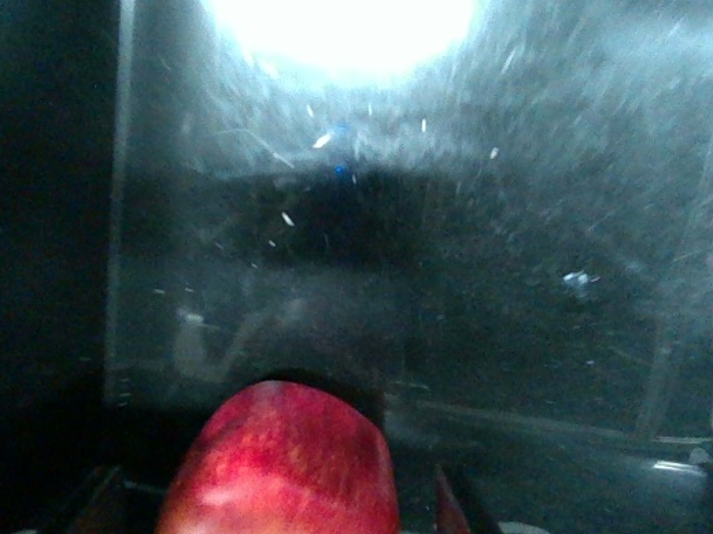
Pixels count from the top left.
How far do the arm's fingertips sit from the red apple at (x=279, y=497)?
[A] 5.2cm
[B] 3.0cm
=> [B]
